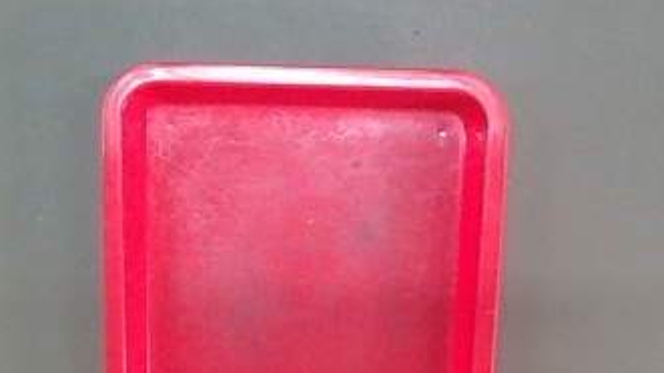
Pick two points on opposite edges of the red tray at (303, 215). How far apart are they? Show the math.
Actual size ≈ 26.3 cm
Opposite edges: (104, 303), (493, 312)
Apparent size = √((493 − 104)² + (312 − 303)²) = 389 px
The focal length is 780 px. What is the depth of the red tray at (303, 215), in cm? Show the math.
Depth = focal length × actual size ÷ apparent size = 780 × 26.3 ÷ 389 = 52.7 cm
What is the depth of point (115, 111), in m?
0.51
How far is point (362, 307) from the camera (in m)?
0.55
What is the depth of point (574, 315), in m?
0.55
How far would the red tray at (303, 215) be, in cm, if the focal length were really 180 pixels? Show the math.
Depth = focal length × actual size ÷ apparent size = 180 × 26.3 ÷ 389 = 12.2 cm
